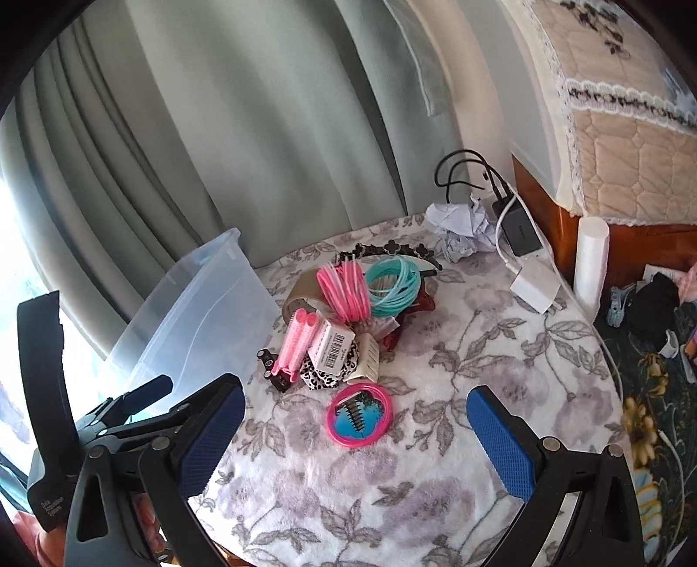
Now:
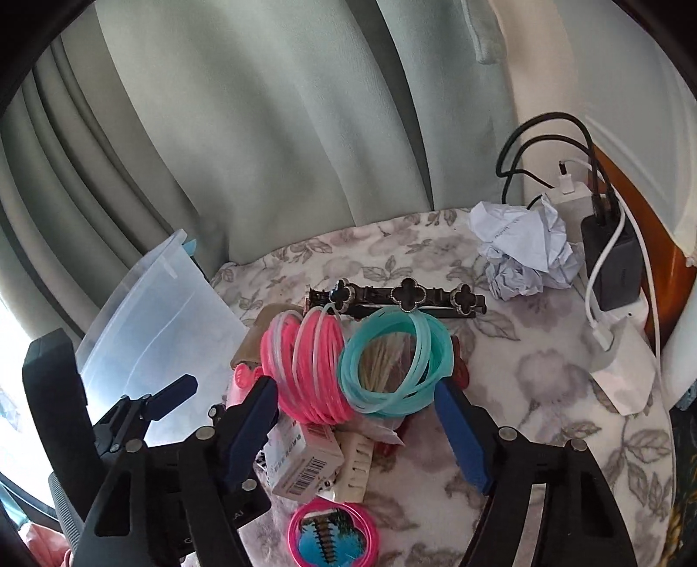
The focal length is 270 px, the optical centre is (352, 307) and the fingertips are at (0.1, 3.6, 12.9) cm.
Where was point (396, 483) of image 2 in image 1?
[397, 367]
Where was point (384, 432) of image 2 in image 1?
[387, 323]
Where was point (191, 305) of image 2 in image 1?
[238, 287]
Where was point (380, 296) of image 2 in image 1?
[378, 249]
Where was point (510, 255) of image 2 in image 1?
[451, 230]
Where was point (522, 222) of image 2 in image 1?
[457, 211]
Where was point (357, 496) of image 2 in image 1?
[373, 377]
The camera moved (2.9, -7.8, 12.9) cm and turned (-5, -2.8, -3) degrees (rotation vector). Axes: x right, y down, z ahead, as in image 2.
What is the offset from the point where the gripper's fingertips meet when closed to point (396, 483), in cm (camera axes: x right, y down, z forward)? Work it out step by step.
In image 1: (397, 367)
Lens distortion: too large to triangulate
Estimated depth: about 15.4 cm
Right of the camera: about 3.0 cm
Down from the camera: about 12.1 cm
From the fingertips = (right, down, depth) - fingertips = (3.0, 12.1, 15.4) - (0.1, 3.6, 12.9) = (2.9, 8.5, 2.5) cm
Between the fingers? no
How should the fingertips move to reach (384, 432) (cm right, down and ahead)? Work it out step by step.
In image 1: (387, 323)
Lens distortion: too large to triangulate
Estimated depth: about 15.5 cm
Right of the camera: about 1.9 cm
Down from the camera: about 7.8 cm
From the fingertips = (right, down, depth) - fingertips = (1.9, 7.8, 15.5) - (0.1, 3.6, 12.9) = (1.8, 4.2, 2.6) cm
Between the fingers? no
